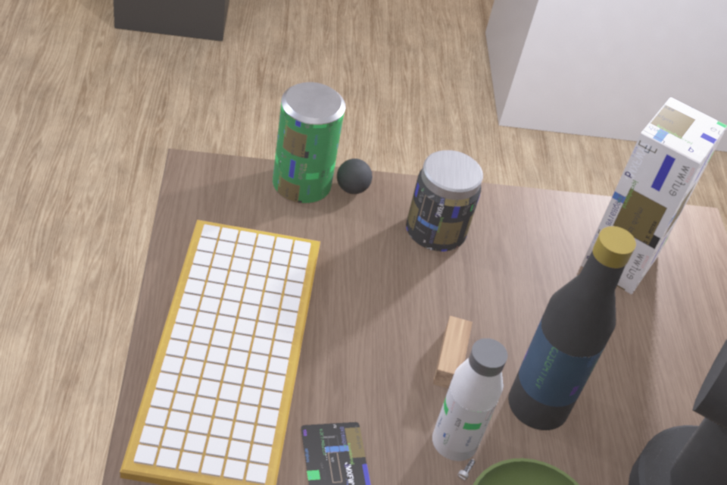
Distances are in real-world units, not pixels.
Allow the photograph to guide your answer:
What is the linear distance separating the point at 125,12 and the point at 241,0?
12.22 inches

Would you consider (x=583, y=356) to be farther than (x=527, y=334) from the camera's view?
No

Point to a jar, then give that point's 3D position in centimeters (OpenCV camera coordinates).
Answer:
(444,201), at (8.3, -4.2, 103.0)

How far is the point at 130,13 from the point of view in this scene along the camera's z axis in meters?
2.260

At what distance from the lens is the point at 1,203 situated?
6.180ft

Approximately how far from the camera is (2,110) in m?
2.056

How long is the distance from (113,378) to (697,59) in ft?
4.427

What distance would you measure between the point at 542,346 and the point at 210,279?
1.085ft

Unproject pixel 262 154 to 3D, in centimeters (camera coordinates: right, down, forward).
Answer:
(-20.8, -18.0, 208.0)

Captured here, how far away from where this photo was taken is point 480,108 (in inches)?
90.23

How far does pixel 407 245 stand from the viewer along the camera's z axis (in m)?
1.087

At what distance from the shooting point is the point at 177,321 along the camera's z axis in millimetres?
951

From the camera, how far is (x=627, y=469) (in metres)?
0.933

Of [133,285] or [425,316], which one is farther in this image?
[133,285]

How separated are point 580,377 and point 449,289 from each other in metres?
0.205

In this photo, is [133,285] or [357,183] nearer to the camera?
[357,183]

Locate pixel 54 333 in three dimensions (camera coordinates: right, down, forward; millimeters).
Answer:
(-520, 154, 1702)

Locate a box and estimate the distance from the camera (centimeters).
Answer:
[659, 183], 98.6 centimeters

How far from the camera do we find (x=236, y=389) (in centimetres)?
90.9
